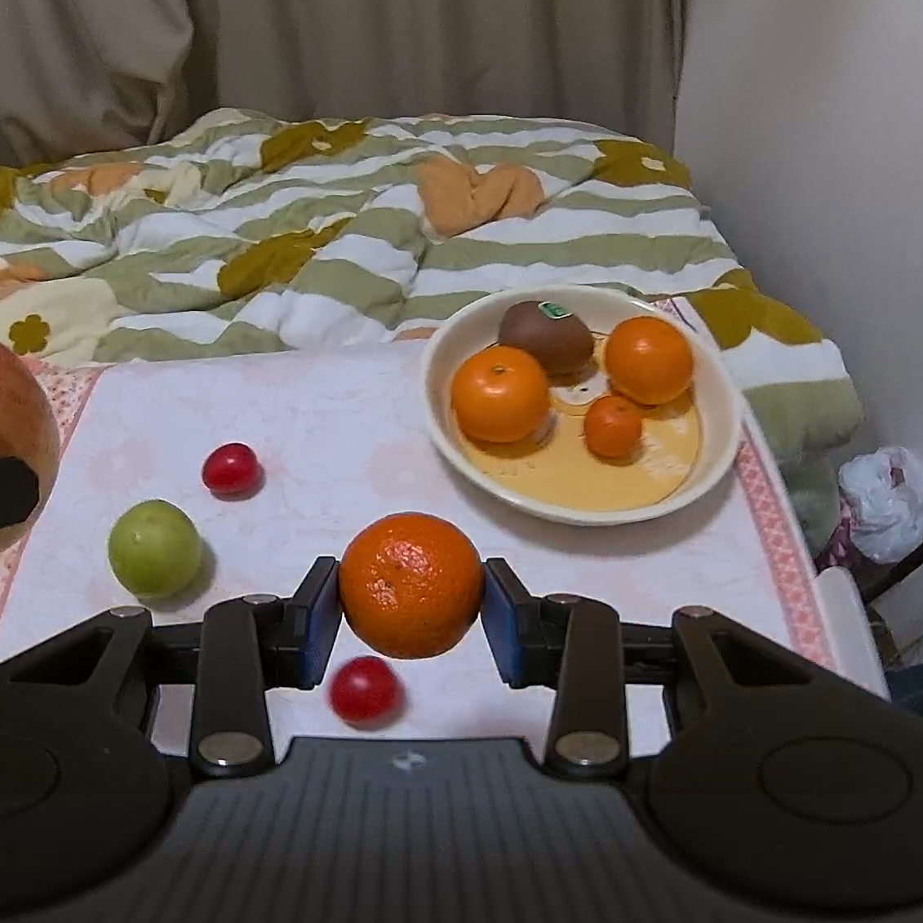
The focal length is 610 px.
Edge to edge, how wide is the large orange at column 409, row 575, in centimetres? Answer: 3.1 cm
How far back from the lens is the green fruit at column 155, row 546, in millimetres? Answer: 286 mm
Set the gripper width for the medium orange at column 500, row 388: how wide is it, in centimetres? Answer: 5.6 cm
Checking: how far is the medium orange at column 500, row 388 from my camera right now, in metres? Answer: 0.338 m
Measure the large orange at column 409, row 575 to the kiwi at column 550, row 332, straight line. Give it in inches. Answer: 11.1 in
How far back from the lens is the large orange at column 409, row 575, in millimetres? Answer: 126 mm
